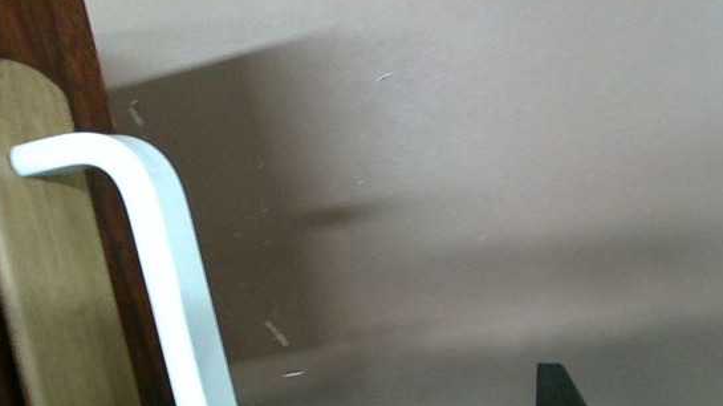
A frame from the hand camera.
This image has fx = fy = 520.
For the tool tip to get to the handle at pixel 167,270, move it 5 cm left, 5 cm up and 4 cm back.
